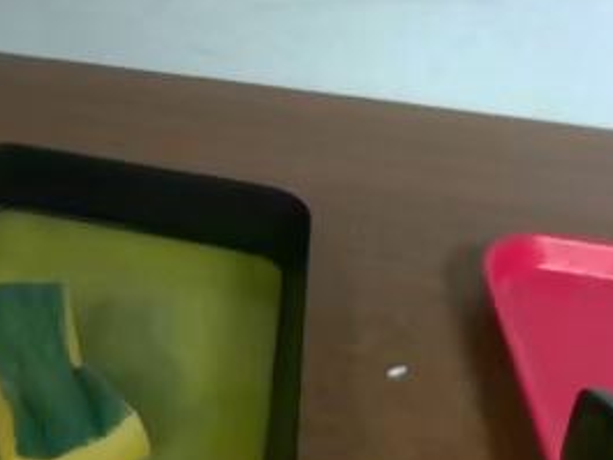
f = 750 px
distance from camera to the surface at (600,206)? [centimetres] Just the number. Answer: 54.1
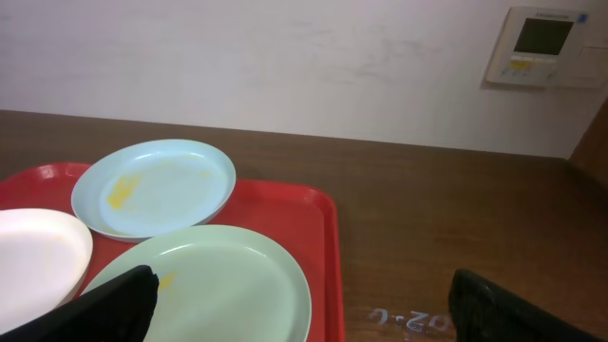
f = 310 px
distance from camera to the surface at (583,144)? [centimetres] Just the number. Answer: 62.4
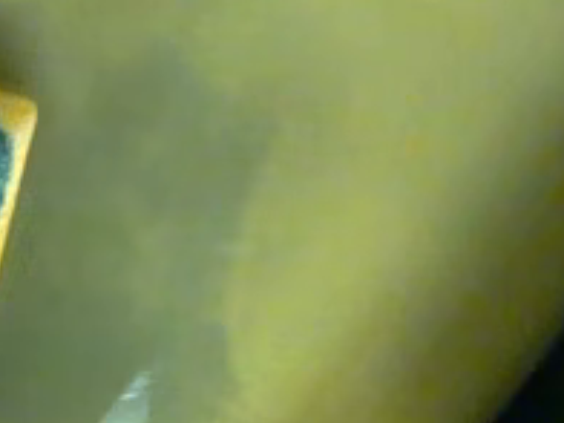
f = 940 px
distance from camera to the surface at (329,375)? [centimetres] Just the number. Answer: 16.8
